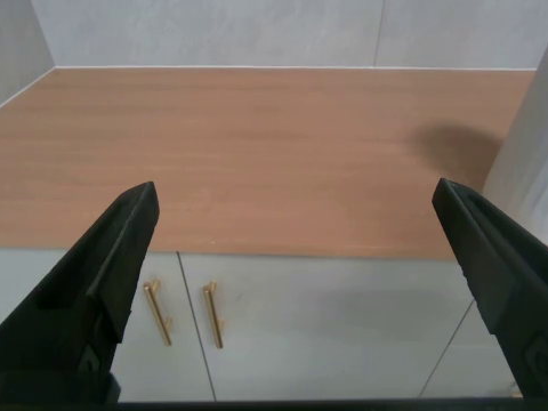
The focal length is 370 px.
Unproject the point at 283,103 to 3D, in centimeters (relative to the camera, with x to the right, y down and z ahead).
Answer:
(1.8, -19.8, 72.8)

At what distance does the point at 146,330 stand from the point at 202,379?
202mm

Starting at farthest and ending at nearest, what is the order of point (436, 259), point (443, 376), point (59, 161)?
point (443, 376) → point (59, 161) → point (436, 259)

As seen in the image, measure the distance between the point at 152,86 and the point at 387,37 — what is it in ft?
1.75

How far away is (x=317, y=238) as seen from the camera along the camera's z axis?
16.99 inches

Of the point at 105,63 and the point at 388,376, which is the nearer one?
the point at 388,376

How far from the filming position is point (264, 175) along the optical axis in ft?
1.74

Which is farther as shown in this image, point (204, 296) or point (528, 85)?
point (528, 85)

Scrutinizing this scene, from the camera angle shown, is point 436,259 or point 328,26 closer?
point 436,259

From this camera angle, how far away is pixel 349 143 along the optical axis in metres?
0.61

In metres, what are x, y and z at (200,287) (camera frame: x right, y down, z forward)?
(-0.099, 0.110, 0.499)

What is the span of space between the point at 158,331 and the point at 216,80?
0.54 m

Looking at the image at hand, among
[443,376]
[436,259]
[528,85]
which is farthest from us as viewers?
[528,85]

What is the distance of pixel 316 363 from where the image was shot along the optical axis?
2.139 feet

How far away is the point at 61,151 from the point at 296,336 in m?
0.47

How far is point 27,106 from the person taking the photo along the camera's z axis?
0.72 m

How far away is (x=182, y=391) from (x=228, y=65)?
73.7 centimetres

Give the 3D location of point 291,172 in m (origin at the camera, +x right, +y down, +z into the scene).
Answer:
(0.025, -0.046, 0.535)

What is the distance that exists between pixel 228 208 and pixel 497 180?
1.082 feet

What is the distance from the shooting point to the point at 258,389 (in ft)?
2.45

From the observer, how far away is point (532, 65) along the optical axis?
0.87 m

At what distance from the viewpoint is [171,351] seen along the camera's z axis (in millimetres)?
638

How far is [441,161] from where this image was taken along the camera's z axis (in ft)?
1.85
